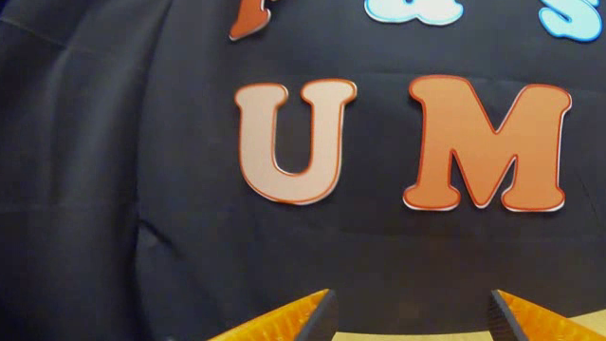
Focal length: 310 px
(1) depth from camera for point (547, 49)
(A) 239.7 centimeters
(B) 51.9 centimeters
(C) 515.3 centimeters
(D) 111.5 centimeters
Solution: B
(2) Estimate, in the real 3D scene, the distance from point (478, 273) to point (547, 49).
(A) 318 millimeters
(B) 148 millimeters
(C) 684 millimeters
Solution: C
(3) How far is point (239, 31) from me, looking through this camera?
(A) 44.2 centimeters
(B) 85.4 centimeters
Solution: B
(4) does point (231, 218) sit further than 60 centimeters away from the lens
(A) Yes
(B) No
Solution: A
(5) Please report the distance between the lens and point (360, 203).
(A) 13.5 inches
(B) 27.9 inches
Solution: B
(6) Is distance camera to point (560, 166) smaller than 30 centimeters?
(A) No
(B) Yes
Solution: A
